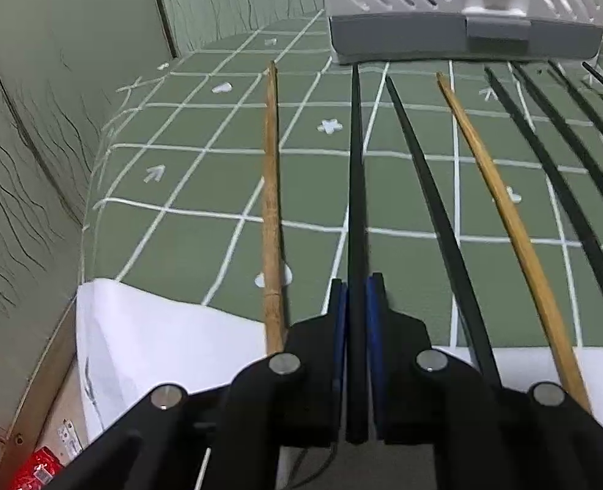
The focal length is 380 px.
How far apart, point to point, are the point at x=276, y=173 and the point at x=376, y=13 (cm)? Just the number. 15.0
Work out which of the point at x=545, y=40 and the point at x=120, y=317 is closer to the camera. point at x=120, y=317
Let me know how far beyond the point at x=583, y=361 the point at x=485, y=121 sits along the viewing direction. Give it in cm. Just the number. 9.1
Estimate how far the point at x=545, y=40 lies from the point at x=306, y=129 in the physical scene. Give it in cm. Just the number. 20.8
Estimate the camera's range to the point at x=376, y=13. Give it in cm. Just the number. 23.1
